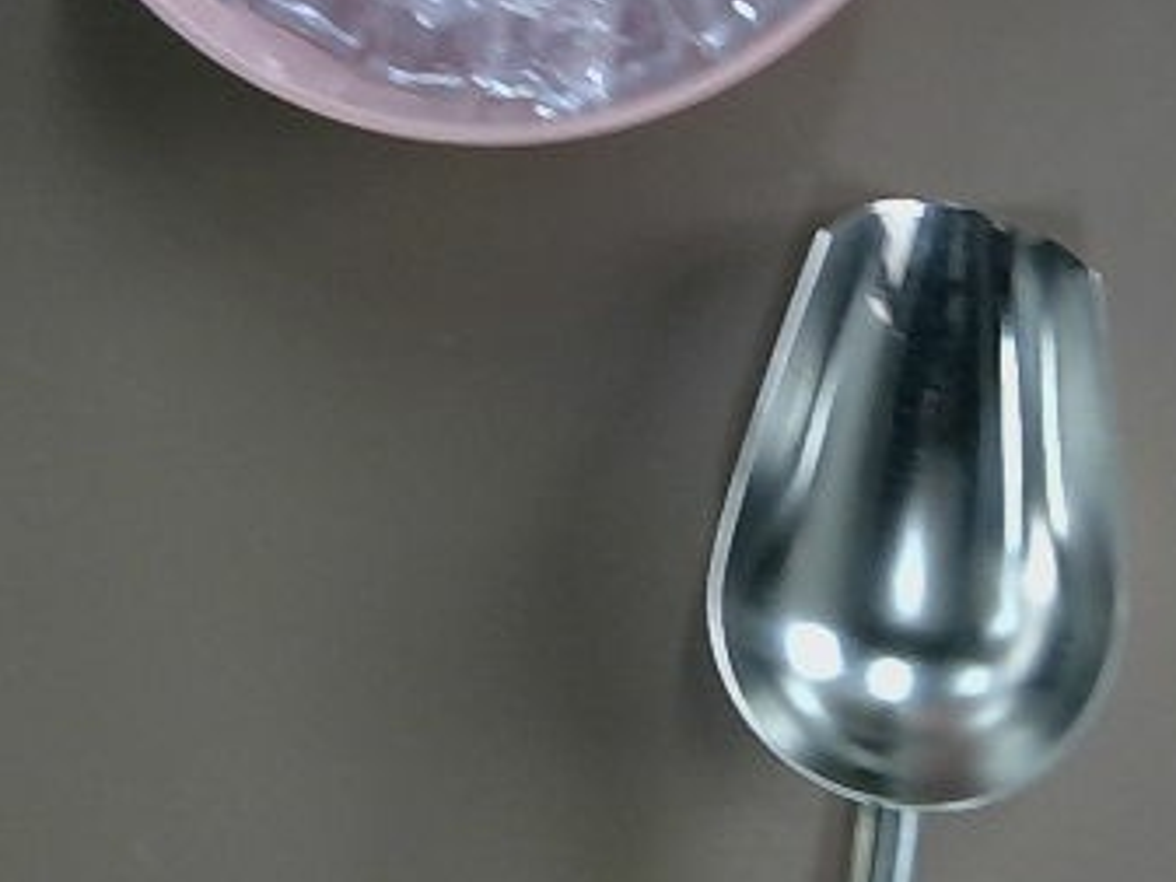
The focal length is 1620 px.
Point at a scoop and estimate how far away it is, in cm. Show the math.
Location: (915, 575)
Opposite edges: (726, 684), (1100, 684)
Apparent size = 1100 - 726 = 374 px
Physical size ≈ 8.9 cm
Depth = focal length × physical size / apparent size = 1620 × 8.9 / 374 = 38.6 cm
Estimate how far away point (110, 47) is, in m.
0.414
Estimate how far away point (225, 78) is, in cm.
41.5
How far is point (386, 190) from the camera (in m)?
0.416
